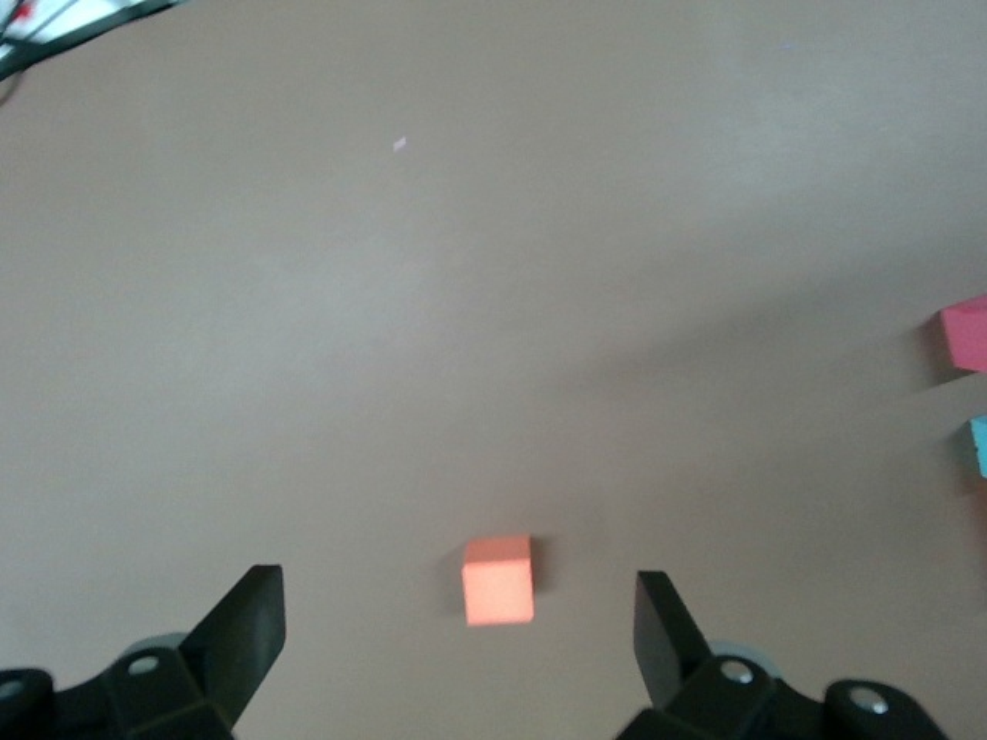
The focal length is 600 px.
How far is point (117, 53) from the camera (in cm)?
54.9
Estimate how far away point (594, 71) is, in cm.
54.0
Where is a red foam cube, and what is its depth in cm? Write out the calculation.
Location: (498, 589)
Edges: (495, 539), (500, 623)
Size in the image = sqrt((500 - 495)^2 + (623 - 539)^2) = 84 px
True size: about 7.9 cm
Distance = focal length * true size / size in the image = 600 * 7.9 / 84 = 56.4 cm
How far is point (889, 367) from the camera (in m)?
0.574
